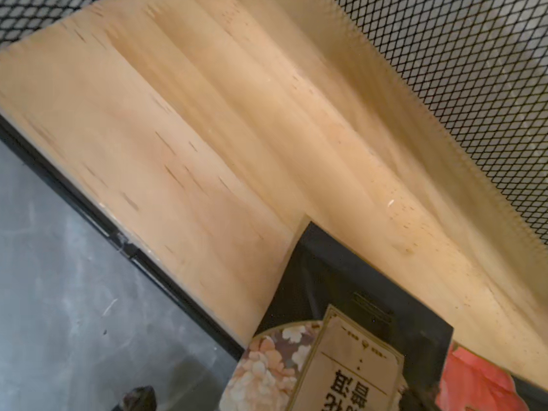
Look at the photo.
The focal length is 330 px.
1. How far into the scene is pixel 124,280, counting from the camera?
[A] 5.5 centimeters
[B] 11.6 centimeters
B
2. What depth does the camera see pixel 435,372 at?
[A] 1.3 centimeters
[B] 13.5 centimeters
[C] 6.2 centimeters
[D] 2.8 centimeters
B
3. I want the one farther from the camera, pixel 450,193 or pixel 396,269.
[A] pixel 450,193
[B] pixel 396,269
A
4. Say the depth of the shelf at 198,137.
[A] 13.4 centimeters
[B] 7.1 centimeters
A
